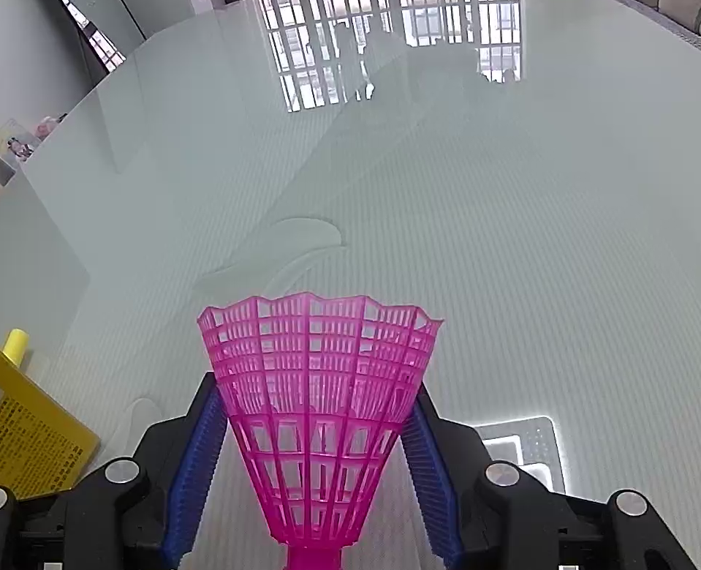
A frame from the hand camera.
Please give distance of the surface at (x=522, y=55) from the surface at (x=310, y=149). [cm] Just the number.
=> 23.9
I'm wondering how far the surface at (x=182, y=4) is from the surface at (x=462, y=546). [cm] Just the number.
=> 233.5
Which sits in front relative to the camera, the surface at (x=182, y=4) or the surface at (x=103, y=235)?
=> surface at (x=103, y=235)
